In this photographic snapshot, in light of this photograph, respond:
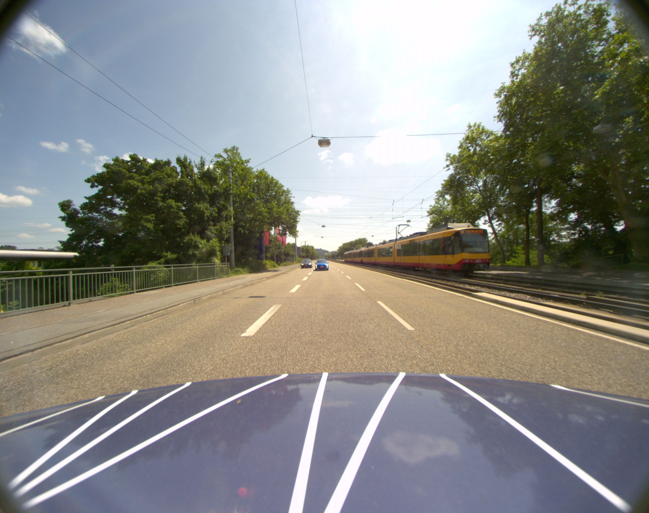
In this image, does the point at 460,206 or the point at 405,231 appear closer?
the point at 405,231

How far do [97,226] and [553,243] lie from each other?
218ft

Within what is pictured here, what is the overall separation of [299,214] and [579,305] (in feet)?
90.4

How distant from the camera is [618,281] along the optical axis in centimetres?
1242

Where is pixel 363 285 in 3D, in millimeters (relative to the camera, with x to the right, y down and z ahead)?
(2190, 1519, 13117)

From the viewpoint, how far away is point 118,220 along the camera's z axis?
69.4ft

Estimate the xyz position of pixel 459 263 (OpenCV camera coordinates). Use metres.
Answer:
(8.75, 0.29, 14.93)

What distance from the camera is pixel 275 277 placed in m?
20.7

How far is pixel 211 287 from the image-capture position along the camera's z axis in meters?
12.8

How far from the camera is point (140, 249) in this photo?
54.3ft

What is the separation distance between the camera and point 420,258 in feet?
68.7

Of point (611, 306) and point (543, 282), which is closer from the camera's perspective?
point (611, 306)

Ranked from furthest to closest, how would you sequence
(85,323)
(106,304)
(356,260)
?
1. (356,260)
2. (106,304)
3. (85,323)

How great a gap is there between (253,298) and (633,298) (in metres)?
13.9

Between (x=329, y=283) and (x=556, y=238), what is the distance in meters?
49.3

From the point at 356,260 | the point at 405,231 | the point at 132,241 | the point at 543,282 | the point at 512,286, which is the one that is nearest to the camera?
the point at 512,286

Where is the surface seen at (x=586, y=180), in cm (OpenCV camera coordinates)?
(2505, -750, 2189)

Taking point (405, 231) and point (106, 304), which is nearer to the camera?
point (106, 304)

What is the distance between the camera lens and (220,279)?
1887cm

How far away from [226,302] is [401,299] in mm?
6754

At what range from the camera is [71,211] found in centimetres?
1767

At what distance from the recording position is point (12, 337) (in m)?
4.83

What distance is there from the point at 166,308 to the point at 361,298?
6754 mm
